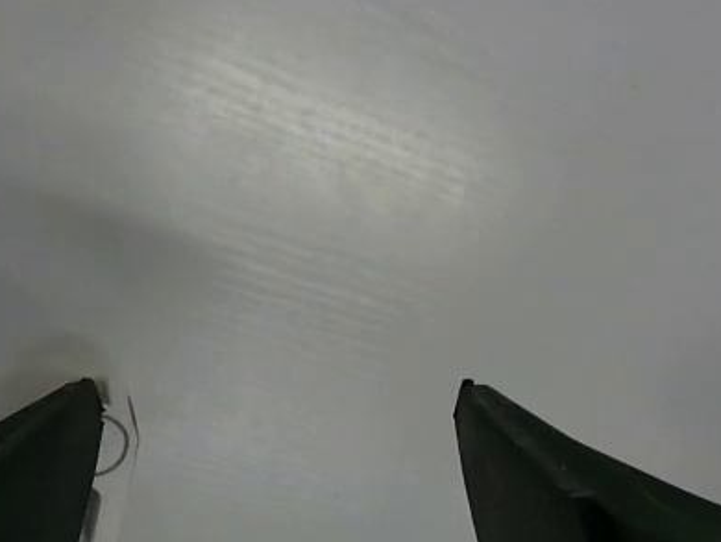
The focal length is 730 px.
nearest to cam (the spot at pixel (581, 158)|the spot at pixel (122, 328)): the spot at pixel (122, 328)
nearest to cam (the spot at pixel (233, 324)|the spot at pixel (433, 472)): the spot at pixel (233, 324)
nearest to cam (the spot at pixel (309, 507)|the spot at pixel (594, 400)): the spot at pixel (309, 507)
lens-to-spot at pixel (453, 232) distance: 26.6 centimetres
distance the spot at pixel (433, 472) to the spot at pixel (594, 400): 7.8 centimetres
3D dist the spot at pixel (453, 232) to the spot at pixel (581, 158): 5.8 centimetres
